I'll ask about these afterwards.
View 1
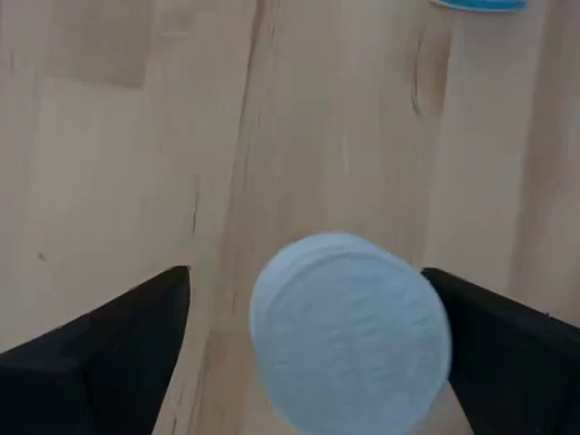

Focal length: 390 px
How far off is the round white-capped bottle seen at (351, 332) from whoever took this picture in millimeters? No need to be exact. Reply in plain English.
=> It's roughly 86 mm from the lens.
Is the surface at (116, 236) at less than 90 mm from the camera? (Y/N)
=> N.
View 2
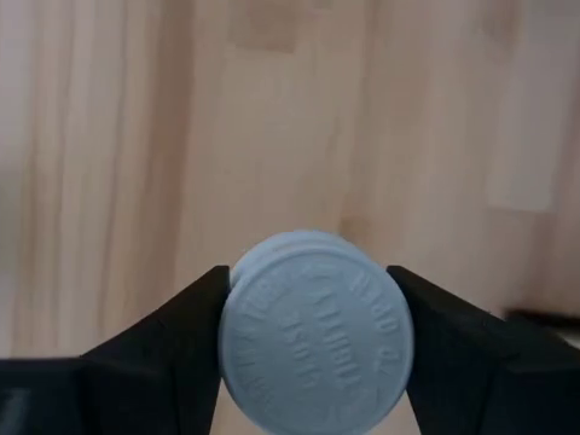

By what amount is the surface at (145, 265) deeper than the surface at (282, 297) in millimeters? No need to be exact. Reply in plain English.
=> About 187 mm further away.
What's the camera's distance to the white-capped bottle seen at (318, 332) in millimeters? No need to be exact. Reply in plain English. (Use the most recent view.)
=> Approximately 85 mm.
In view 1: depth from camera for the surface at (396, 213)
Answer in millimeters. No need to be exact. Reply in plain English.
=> Roughly 181 mm.
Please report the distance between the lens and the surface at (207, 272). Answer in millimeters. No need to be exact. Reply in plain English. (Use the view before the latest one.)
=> Around 175 mm.
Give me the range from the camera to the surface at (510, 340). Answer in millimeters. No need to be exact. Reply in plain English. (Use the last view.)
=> 67 mm, roughly.
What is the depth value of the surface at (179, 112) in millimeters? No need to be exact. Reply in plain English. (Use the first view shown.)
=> 178 mm.
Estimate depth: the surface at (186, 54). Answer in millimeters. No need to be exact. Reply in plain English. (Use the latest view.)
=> Around 261 mm.
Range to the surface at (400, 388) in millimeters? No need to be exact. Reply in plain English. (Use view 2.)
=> About 86 mm from the camera.
